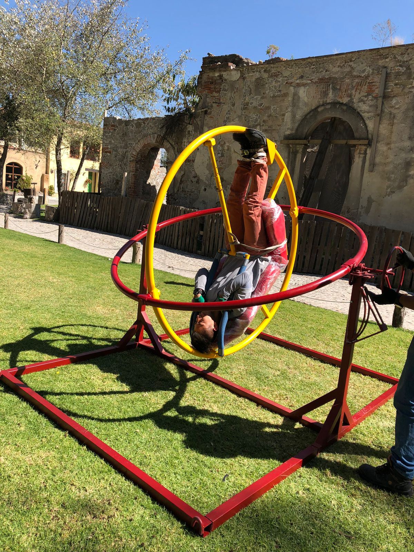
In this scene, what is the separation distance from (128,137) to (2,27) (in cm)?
808

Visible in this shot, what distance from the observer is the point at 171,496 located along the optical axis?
2.38 meters

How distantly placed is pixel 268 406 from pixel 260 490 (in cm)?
114

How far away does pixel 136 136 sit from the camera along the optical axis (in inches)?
663

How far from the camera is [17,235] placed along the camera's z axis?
1158cm

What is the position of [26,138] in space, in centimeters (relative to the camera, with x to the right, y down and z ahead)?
(-793, -604, 1906)

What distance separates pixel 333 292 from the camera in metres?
8.69

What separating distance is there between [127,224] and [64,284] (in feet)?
26.4

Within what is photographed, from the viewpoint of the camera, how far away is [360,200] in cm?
1178

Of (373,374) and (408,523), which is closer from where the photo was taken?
(408,523)

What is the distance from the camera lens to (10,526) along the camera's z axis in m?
2.14

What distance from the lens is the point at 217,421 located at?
339 centimetres

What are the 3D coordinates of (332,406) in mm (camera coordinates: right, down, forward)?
(989, 1027, 3432)

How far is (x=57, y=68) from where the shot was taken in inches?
699

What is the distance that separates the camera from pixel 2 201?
20.6 metres

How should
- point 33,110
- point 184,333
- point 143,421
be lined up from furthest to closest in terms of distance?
point 33,110, point 184,333, point 143,421

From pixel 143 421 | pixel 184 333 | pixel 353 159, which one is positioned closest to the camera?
pixel 143 421

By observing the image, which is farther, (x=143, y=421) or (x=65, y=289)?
(x=65, y=289)

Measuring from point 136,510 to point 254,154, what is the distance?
2.73 m

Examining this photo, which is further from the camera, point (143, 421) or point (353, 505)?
point (143, 421)

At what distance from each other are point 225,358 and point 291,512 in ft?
7.67

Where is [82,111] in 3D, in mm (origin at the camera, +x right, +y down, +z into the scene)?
(-5560, -7350, 19453)

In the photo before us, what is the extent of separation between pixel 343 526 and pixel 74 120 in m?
20.1
